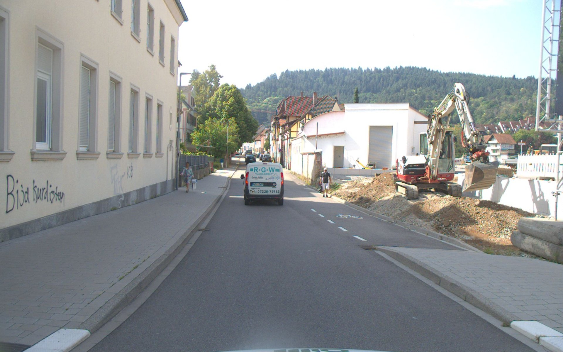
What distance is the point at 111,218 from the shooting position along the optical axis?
12552 mm

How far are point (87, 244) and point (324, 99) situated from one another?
6650cm

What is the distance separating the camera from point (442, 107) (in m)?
17.3

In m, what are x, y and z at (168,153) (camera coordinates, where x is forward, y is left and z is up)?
(24.01, 5.95, 0.93)

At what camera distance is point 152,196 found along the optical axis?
20.4 meters

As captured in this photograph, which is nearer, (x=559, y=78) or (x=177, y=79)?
(x=559, y=78)

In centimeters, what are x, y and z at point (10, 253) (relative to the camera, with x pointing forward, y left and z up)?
(738, 429, -119)

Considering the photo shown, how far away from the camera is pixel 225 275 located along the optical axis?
7.06 m

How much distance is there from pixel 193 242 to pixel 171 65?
55.2 feet

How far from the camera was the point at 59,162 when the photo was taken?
34.6ft

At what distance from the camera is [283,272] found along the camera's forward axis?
7.31 metres

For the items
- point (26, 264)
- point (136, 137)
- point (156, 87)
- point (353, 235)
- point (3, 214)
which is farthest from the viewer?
point (156, 87)

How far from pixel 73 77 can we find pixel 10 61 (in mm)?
2907

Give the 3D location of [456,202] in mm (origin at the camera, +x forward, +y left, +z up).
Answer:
(15438, -5564, -919)

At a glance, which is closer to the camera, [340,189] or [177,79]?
[177,79]

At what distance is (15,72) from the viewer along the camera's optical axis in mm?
8457

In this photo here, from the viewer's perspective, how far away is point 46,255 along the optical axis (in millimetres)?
7320

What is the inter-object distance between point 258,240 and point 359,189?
20.5m

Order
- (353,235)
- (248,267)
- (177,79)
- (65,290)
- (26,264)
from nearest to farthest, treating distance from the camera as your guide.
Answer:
1. (65,290)
2. (26,264)
3. (248,267)
4. (353,235)
5. (177,79)

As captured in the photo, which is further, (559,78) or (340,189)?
(340,189)

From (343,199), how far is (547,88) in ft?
56.4

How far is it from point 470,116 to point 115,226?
11374 millimetres

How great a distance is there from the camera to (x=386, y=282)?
6825mm
